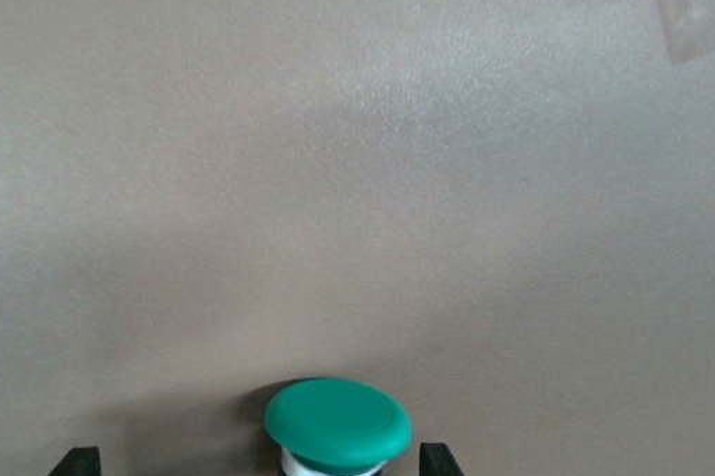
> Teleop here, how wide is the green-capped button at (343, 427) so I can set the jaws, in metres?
Around 0.038 metres across.
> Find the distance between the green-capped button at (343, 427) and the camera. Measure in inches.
5.5 inches or so.
